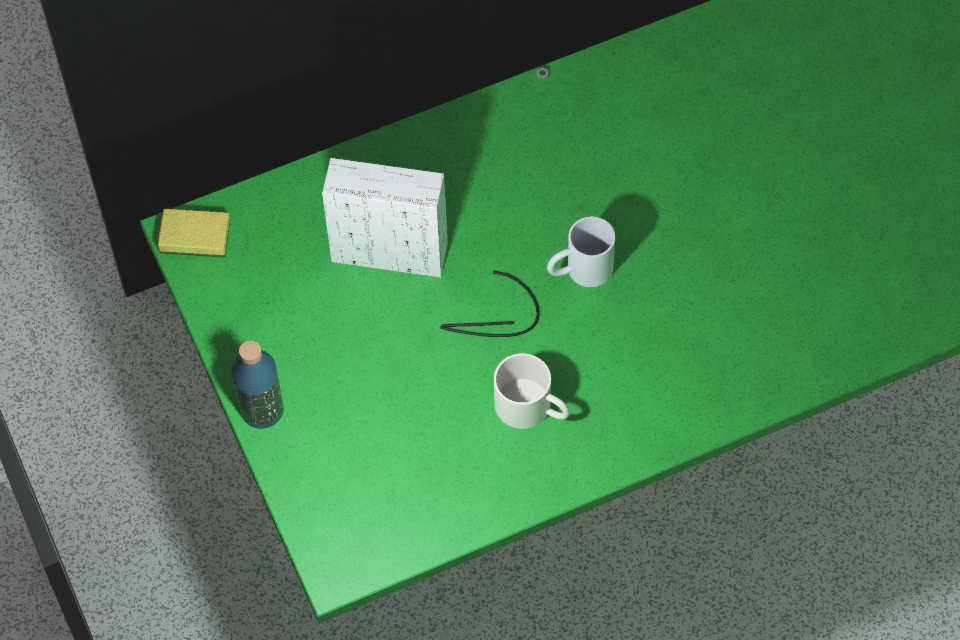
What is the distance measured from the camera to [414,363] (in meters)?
3.754

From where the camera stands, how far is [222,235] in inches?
150.75

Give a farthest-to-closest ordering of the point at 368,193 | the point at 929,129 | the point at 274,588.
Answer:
the point at 274,588, the point at 929,129, the point at 368,193

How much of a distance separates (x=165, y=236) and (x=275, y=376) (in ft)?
1.136

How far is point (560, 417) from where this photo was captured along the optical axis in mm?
3678

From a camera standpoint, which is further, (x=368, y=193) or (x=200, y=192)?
(x=200, y=192)

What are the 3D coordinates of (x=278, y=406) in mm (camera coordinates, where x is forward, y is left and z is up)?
(3682, 285, -122)

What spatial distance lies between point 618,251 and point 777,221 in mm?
242

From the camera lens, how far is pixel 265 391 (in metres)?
3.613

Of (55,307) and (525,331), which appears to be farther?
(55,307)

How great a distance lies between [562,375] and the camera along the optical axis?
3.741 metres

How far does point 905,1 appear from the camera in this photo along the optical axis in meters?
4.036

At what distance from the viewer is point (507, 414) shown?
3.676 m

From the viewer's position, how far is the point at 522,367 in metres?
3.703

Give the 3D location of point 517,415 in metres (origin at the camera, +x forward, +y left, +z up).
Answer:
(3.666, -0.053, -0.135)

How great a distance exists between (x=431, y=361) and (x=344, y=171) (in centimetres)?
30.7

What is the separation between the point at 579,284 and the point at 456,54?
0.852m

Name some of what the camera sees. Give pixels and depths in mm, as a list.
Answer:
- box (386, 217): 3690 mm
- mug (587, 253): 3830 mm
